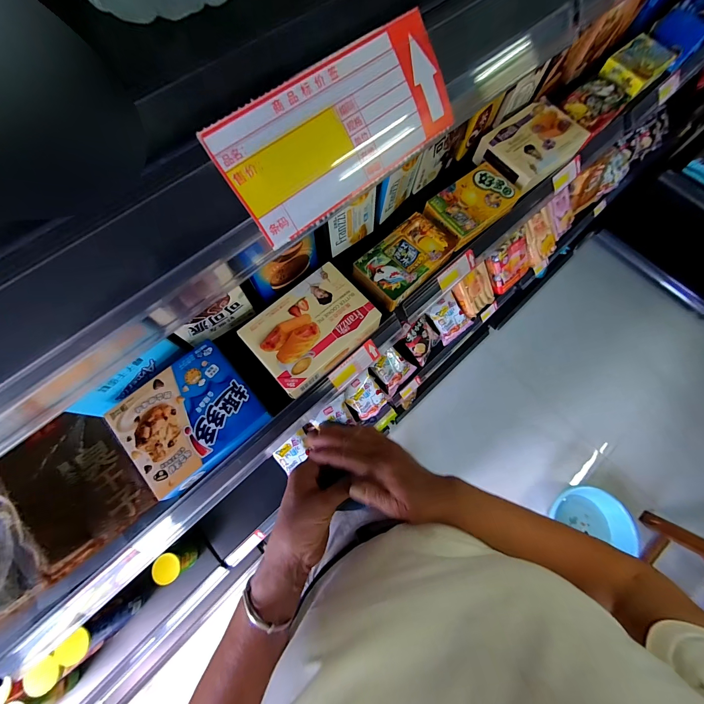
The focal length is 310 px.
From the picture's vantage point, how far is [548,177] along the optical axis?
597 mm

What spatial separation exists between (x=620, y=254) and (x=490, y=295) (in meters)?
1.158

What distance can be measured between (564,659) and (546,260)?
52.73 inches

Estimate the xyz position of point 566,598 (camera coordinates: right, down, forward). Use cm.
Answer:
(16.2, 18.7, 23.5)

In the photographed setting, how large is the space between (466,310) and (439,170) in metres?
0.617

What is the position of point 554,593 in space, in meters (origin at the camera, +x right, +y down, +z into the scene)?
(0.155, 0.185, 0.238)

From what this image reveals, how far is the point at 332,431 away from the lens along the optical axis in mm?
390

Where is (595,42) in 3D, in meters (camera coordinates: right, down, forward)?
(0.489, -0.623, 0.624)

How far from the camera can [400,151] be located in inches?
4.74

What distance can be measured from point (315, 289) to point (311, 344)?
8.5 cm

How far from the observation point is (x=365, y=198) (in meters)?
0.464

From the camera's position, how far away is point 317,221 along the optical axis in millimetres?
112

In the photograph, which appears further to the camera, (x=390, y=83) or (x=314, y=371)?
(x=314, y=371)

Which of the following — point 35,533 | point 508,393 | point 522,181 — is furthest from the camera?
point 508,393

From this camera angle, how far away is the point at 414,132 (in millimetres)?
121

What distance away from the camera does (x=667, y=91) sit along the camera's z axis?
71.6 cm

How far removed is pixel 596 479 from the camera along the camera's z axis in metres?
1.445

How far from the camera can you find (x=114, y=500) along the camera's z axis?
15.88 inches

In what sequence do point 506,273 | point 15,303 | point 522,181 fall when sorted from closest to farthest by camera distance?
1. point 15,303
2. point 522,181
3. point 506,273

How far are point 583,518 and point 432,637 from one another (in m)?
1.453

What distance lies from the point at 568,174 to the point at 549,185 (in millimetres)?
58

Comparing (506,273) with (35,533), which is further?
(506,273)

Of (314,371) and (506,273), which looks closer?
(314,371)
